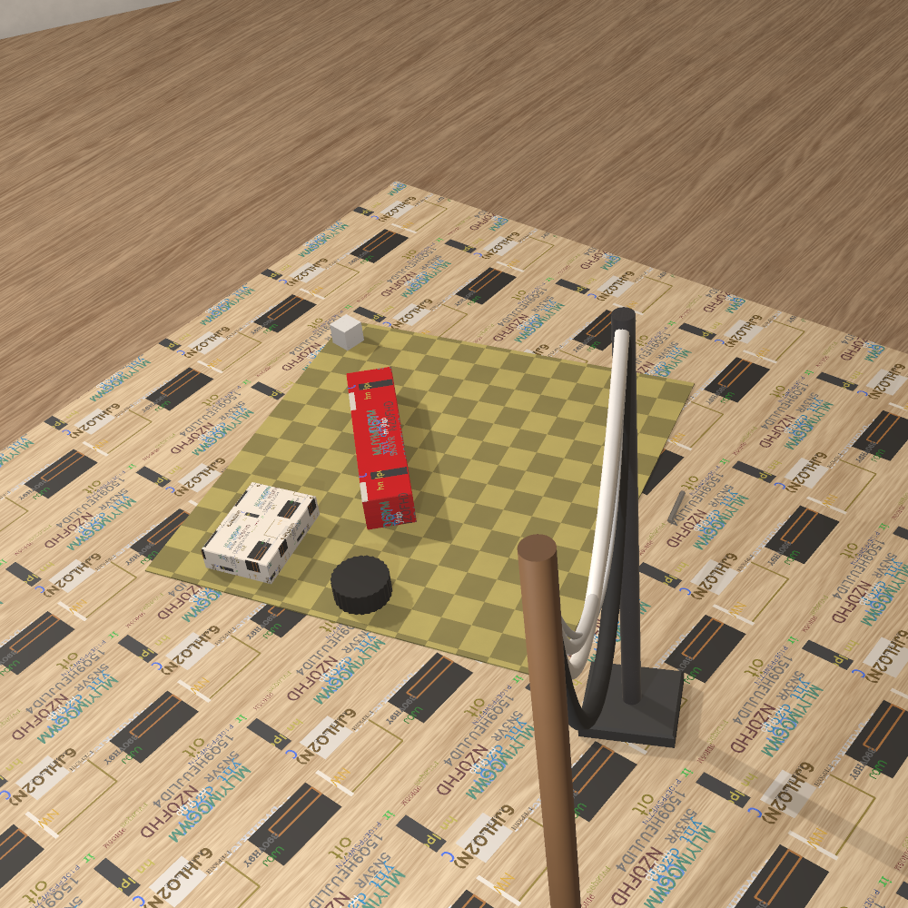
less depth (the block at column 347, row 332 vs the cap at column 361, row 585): cap
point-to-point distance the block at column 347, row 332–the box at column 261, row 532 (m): 0.31
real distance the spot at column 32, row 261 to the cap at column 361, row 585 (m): 2.02
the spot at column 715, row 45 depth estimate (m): 3.46
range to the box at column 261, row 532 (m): 1.28
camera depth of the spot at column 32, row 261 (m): 3.00
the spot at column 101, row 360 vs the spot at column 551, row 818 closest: spot at column 551, row 818
